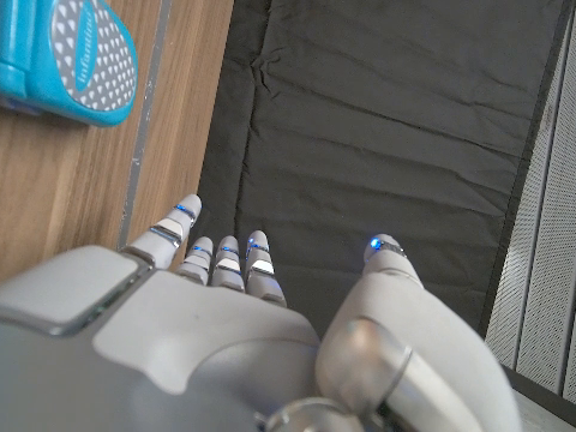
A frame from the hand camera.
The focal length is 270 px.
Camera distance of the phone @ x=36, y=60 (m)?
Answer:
Maybe 0.089 m.
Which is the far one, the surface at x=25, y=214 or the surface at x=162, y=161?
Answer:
The surface at x=162, y=161 is further.
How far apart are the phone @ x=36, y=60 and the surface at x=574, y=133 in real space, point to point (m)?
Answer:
I get 1.872 m.
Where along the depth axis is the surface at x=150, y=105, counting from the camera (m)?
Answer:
About 0.240 m.
